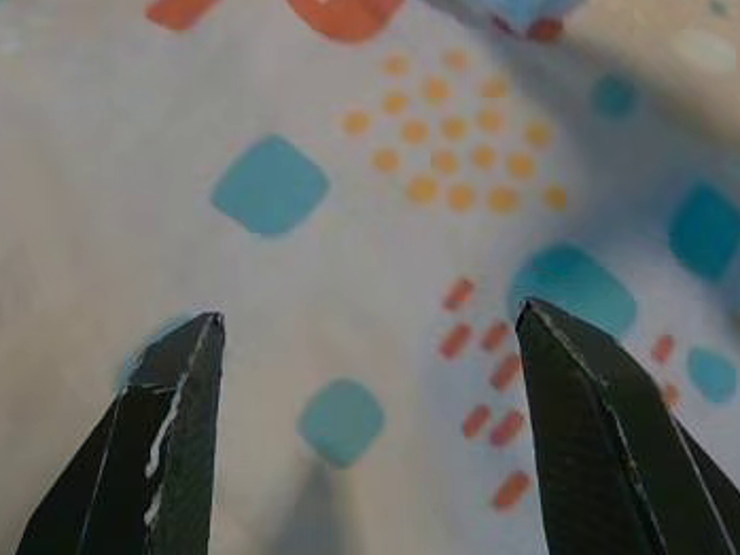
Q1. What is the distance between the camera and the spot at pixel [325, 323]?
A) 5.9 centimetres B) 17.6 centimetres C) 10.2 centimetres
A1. B) 17.6 centimetres

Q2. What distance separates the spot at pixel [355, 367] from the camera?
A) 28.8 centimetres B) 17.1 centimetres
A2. B) 17.1 centimetres

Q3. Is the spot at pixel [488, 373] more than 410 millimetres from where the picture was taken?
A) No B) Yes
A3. A) No

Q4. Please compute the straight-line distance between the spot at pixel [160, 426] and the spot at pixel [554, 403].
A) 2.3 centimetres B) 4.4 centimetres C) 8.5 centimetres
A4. B) 4.4 centimetres

